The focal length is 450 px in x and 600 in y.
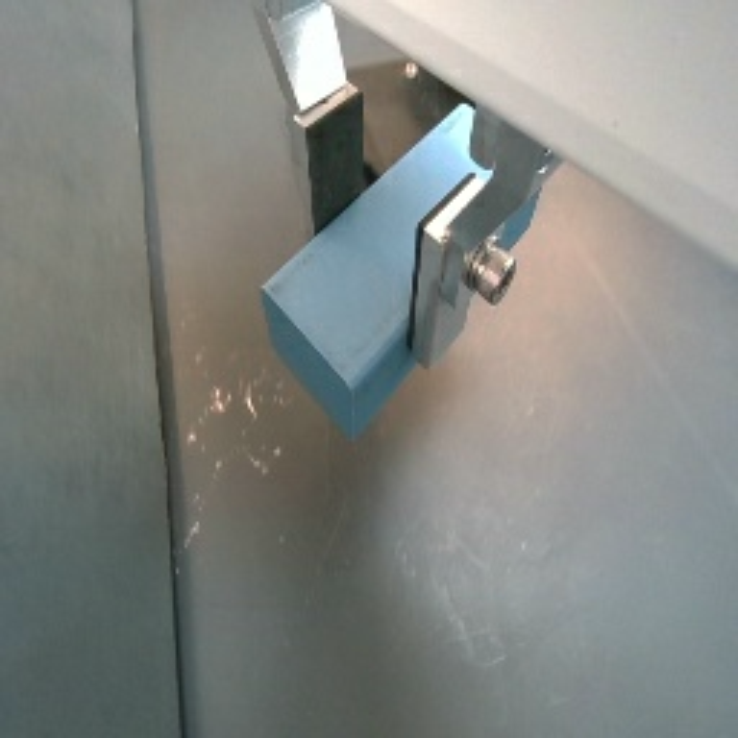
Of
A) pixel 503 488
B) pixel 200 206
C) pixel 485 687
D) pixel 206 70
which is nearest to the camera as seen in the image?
pixel 485 687

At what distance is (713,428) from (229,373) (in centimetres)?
24.5

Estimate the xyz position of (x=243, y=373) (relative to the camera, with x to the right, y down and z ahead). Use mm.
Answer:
(-59, 2, 227)

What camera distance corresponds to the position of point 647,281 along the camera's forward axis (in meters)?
0.267

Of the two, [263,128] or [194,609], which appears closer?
[194,609]

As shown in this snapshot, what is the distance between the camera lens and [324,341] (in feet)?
0.445

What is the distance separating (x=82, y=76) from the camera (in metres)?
0.275

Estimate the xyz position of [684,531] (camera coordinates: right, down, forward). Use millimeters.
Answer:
(146, 55, 200)

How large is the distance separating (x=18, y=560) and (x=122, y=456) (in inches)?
1.84

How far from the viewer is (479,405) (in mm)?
225

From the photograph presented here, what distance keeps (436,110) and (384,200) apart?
0.188m

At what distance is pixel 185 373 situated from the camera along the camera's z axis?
0.226 meters

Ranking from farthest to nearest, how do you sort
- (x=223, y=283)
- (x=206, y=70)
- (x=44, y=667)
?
(x=206, y=70) → (x=223, y=283) → (x=44, y=667)

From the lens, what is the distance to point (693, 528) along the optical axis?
0.660ft

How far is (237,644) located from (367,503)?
2.66 inches

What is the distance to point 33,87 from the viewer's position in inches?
9.40

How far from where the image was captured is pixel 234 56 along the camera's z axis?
0.353 m

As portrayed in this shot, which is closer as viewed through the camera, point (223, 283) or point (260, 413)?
point (260, 413)

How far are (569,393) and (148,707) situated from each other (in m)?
0.210

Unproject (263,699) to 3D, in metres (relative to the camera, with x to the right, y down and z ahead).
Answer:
(-0.036, 0.092, 0.166)

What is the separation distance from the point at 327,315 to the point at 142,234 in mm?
163

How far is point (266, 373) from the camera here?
0.748 feet
